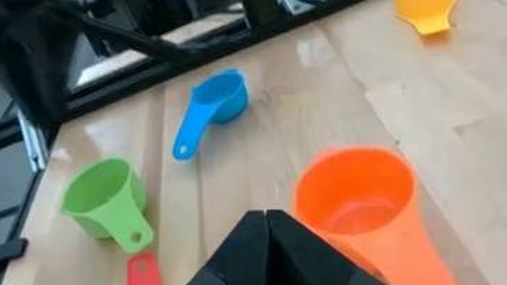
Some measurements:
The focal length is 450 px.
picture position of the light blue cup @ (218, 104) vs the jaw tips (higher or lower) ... higher
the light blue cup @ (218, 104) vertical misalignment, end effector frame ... 2.8 inches down
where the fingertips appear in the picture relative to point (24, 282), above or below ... above
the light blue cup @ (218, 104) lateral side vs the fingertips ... left
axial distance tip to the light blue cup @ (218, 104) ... 15.4 inches
